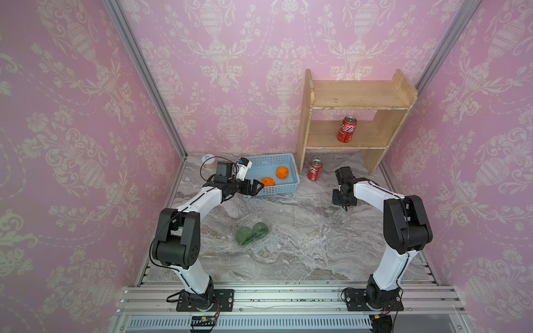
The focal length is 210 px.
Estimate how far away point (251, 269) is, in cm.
82.8
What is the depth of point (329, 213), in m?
0.986
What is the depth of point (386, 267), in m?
0.600
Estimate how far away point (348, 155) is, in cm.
123.0
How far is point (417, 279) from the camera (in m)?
0.803
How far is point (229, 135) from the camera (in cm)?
116.6
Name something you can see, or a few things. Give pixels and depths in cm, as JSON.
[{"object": "red cola can on shelf", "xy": [345, 135], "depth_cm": 95.0}, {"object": "wooden two-tier shelf", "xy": [374, 138], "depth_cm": 99.8}]
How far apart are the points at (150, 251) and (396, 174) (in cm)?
118.3
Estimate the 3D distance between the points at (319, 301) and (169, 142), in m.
1.043
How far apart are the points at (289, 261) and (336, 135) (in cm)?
61.2
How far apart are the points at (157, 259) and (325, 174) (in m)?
0.877
